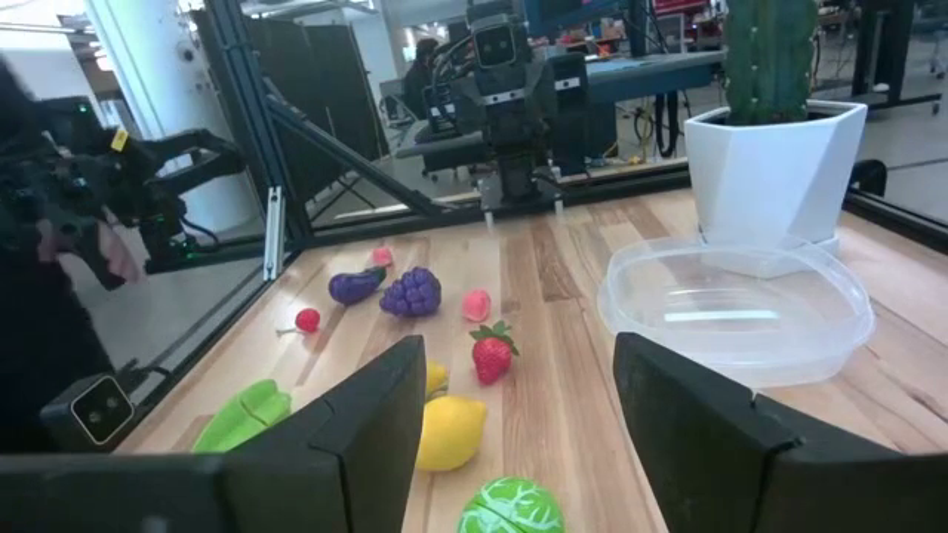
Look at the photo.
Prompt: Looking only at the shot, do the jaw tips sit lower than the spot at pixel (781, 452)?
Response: No.

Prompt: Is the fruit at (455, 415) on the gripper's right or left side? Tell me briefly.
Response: From what I can see, left.

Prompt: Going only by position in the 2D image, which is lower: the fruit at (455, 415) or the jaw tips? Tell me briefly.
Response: The fruit at (455, 415) is lower in the 2D image.

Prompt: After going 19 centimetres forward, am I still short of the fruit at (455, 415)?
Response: no

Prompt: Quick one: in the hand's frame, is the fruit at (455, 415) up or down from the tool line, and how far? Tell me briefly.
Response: Approximately 13.4 centimetres down.

